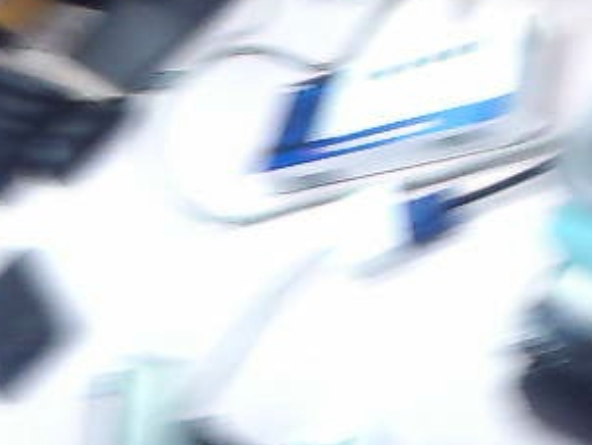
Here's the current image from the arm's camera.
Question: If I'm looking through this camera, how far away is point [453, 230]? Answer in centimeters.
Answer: 54.1 centimeters

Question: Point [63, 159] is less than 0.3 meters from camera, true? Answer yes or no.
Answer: no

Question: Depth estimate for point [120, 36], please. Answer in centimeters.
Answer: 93.4 centimeters

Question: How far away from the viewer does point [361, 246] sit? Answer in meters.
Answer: 0.566 meters

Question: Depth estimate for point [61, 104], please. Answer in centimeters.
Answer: 84.7 centimeters

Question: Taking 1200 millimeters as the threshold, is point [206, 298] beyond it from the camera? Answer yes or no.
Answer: no

